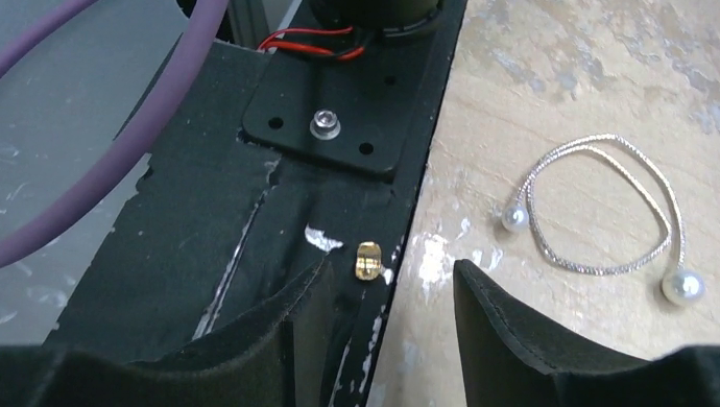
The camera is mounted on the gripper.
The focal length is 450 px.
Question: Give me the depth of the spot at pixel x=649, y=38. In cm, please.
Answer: That's 25 centimeters.

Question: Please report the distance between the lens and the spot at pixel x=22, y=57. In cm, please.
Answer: Estimated at 21 centimeters.

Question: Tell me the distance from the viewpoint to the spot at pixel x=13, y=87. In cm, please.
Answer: Around 21 centimeters.

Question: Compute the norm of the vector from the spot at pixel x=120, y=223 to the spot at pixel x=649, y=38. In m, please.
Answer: They're about 0.29 meters apart.

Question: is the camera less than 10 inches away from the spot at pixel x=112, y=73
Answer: Yes

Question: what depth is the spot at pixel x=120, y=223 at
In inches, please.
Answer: I'd estimate 7 inches.

